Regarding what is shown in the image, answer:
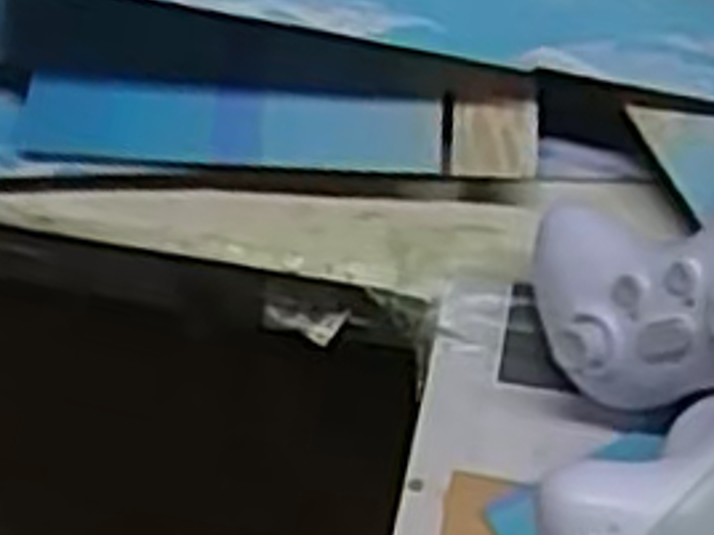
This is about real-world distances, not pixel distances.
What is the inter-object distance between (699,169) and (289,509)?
34.2 cm

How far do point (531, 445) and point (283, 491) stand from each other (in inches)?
13.16

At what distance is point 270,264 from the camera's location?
58.5 cm

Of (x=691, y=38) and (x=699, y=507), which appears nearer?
(x=699, y=507)

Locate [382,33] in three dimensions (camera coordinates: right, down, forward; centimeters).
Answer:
(0.9, -8.2, 56.7)

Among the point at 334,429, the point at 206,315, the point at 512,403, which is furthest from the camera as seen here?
the point at 334,429

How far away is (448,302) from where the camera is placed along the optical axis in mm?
569

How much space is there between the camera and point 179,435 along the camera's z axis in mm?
862

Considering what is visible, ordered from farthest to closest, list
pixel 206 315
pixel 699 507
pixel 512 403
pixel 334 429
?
pixel 334 429 → pixel 206 315 → pixel 512 403 → pixel 699 507

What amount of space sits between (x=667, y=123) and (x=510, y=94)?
6.0cm

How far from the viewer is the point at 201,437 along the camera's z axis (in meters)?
0.859

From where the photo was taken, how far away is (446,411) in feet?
1.809

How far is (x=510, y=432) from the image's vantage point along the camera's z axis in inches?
21.41

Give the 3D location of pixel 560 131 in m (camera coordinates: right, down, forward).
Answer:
(0.078, -0.052, 0.613)

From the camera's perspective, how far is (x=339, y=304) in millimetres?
585

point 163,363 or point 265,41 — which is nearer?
point 265,41

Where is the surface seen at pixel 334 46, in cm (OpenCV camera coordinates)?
(-0.8, -7.9, 58.0)

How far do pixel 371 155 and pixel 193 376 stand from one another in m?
0.277

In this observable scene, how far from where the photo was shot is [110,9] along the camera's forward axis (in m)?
0.595

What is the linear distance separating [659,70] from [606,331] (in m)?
0.123

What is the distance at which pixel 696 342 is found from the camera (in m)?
0.489

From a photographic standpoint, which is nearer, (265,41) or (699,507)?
(699,507)

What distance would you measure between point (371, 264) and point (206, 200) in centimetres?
6.7
